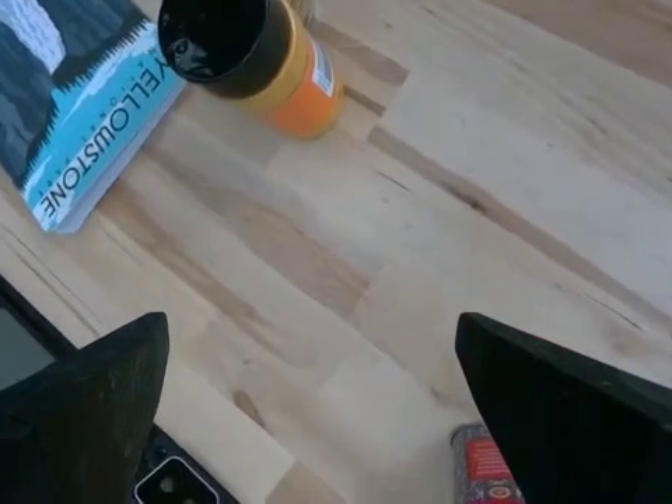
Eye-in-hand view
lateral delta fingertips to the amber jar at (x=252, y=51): 1.8 centimeters to the left.
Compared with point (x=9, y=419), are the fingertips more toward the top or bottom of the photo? Top.
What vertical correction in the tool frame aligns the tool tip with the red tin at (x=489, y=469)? 9.7 centimeters down.
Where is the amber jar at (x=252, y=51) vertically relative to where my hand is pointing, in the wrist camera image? 6.7 centimeters up.
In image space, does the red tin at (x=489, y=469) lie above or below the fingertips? Below.
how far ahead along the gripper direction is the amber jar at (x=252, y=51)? About 7.1 centimeters.
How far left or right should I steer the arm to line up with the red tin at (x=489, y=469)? 8.1 centimeters to the right.
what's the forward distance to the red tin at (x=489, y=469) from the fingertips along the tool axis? About 5.1 centimeters.
